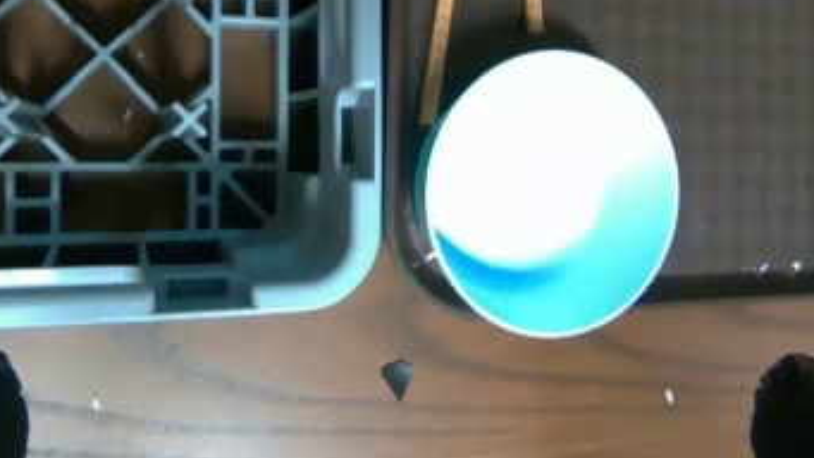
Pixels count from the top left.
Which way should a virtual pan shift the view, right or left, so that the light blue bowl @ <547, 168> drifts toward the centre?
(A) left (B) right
B
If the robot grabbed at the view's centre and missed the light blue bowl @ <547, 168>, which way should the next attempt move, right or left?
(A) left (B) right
B
